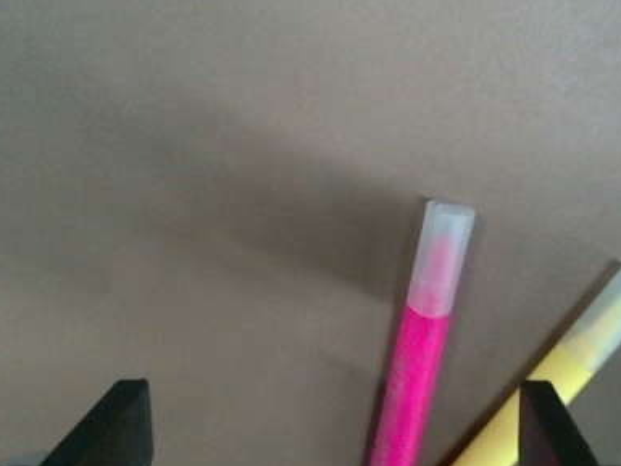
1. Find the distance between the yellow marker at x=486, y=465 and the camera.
22.1 cm.
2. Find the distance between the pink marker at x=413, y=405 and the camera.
21.4 cm.
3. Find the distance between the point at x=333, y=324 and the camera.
21.8 cm.
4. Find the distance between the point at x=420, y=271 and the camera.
20.0 cm.
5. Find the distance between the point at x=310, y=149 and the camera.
19.6 cm.
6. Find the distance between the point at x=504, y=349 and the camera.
21.4 cm.
